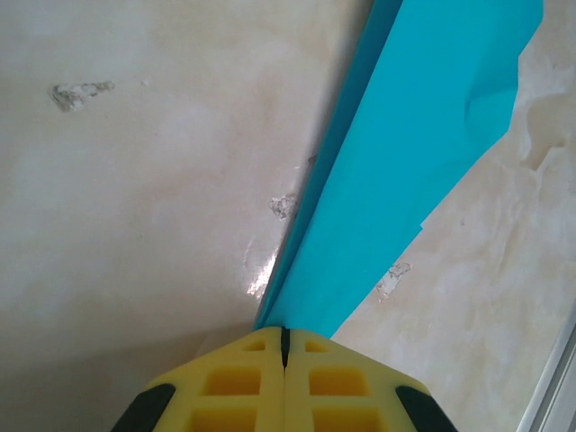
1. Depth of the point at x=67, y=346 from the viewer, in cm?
That's 7.4 centimeters.
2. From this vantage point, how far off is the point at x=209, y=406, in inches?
Approximately 2.3 inches.
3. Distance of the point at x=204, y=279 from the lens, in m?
That's 0.087 meters.
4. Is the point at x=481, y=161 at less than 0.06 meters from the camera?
no
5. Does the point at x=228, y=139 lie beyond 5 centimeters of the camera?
yes
